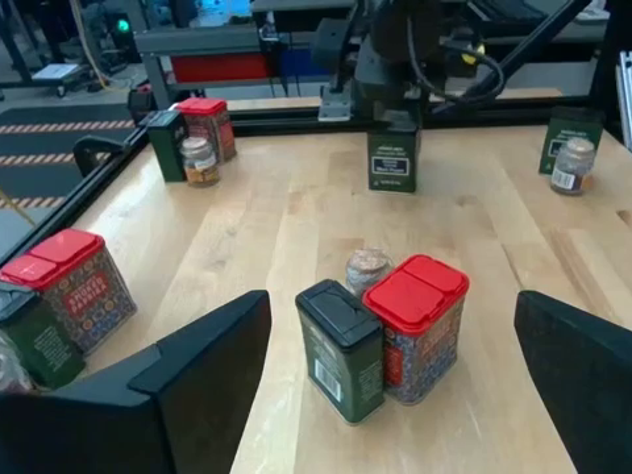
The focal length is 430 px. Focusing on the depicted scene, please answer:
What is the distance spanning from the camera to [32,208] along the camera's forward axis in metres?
2.334

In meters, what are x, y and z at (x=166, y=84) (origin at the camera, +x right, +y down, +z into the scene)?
(-0.823, -0.844, 2.448)

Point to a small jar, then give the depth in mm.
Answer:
(365, 270), 328 mm

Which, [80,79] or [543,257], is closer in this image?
[543,257]

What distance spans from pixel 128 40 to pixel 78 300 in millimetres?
4975

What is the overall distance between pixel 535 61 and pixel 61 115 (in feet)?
11.922

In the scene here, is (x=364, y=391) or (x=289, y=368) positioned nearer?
(x=364, y=391)

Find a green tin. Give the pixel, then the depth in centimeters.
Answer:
[341, 348], 24.3 centimeters

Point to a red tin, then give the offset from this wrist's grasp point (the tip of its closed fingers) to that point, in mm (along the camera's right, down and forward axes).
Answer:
[418,325], offset (41, 32, 139)

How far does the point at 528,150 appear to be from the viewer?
58.2cm

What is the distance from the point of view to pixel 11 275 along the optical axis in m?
0.325

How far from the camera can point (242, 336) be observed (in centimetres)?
8.7

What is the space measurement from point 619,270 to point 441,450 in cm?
25.4

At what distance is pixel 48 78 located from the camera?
152.54 inches

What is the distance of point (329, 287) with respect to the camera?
10.95 inches

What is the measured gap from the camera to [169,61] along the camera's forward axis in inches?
97.46

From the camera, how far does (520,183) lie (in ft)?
1.680

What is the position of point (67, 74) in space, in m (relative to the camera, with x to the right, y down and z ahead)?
(-2.160, -1.423, 3.922)

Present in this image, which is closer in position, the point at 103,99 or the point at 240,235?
the point at 240,235

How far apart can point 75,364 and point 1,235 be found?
2259 millimetres
